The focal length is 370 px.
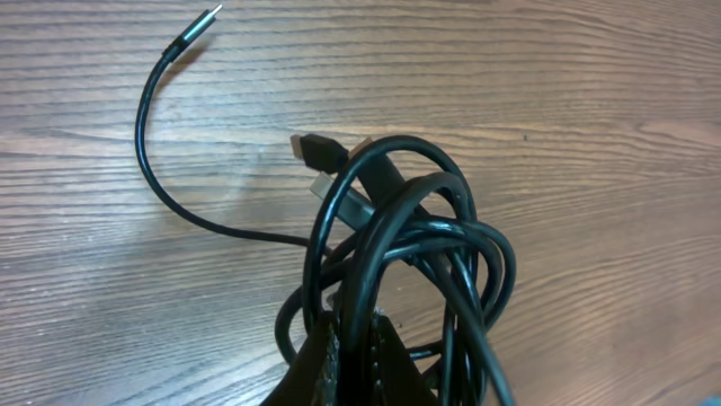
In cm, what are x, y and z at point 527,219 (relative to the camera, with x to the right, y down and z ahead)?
(17.6, 1.7, 38.7)

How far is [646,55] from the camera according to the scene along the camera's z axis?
18.12 inches

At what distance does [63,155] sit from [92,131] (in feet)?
0.07

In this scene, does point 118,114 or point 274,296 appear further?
point 274,296

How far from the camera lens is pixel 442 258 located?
0.12 meters

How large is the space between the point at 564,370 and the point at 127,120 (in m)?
0.50

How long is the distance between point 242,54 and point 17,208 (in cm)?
16.6

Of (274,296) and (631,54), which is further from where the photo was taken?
(631,54)

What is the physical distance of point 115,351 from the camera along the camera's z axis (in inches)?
9.28

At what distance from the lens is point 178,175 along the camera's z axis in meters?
0.25

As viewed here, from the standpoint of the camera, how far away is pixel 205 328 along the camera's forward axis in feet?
0.85

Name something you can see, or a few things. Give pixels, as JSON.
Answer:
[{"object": "black plug", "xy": [321, 152]}, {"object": "cables", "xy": [434, 272]}]

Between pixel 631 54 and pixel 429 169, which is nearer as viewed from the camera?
pixel 429 169

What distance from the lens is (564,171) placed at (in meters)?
0.41

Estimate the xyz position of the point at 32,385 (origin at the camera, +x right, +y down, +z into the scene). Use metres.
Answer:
(-0.198, 0.109, 0.219)

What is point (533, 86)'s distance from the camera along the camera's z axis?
1.249 ft

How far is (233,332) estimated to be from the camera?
26.6 cm
